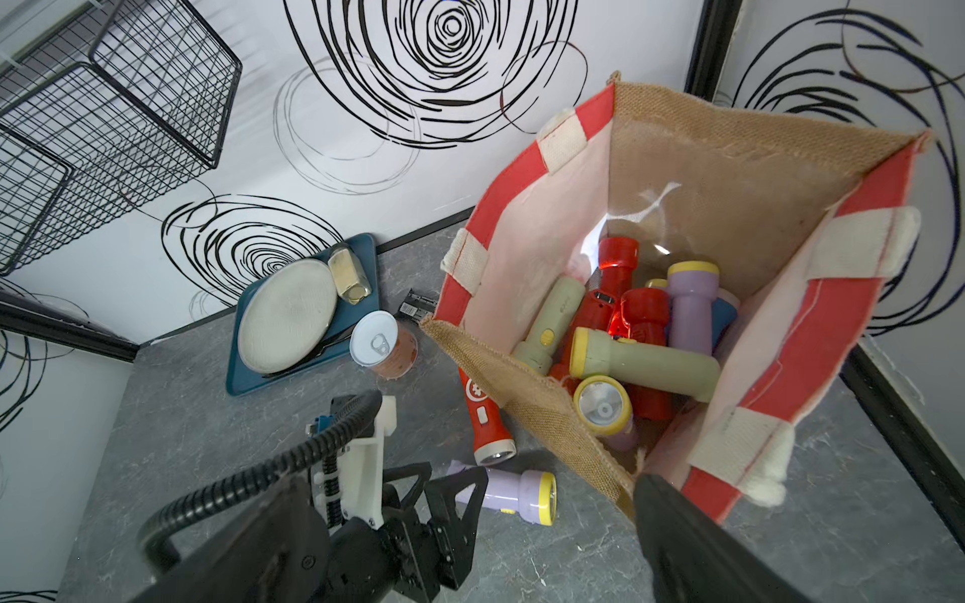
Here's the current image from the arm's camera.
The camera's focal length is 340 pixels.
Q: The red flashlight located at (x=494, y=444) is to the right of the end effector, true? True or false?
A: true
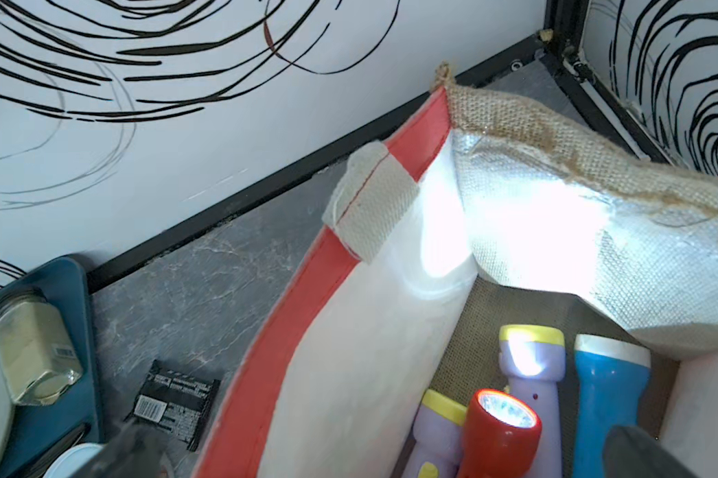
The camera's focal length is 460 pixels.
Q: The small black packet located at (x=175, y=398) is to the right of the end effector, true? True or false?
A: false
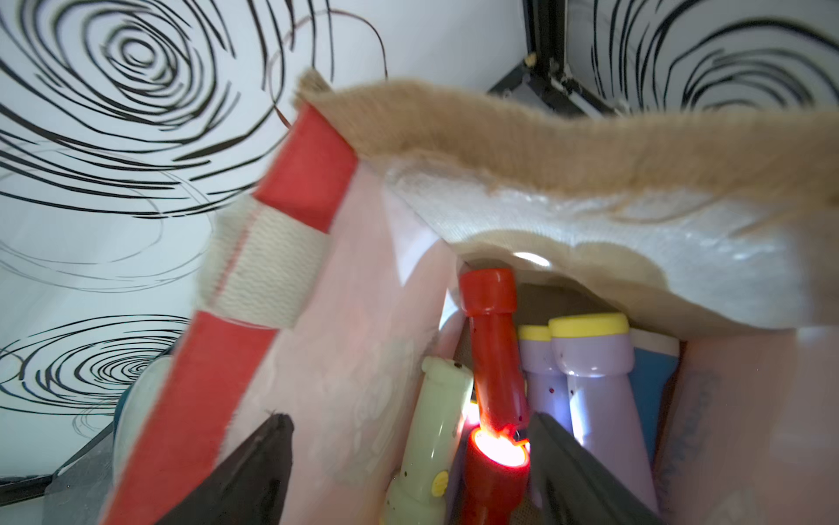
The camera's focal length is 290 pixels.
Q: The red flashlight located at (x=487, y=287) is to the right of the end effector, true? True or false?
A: true
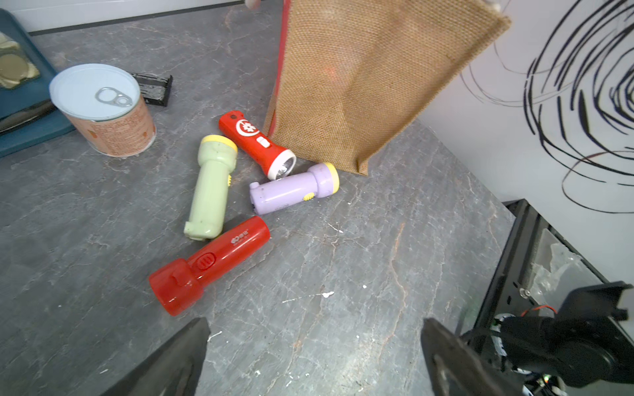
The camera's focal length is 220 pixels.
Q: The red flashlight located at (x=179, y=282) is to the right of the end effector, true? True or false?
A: false
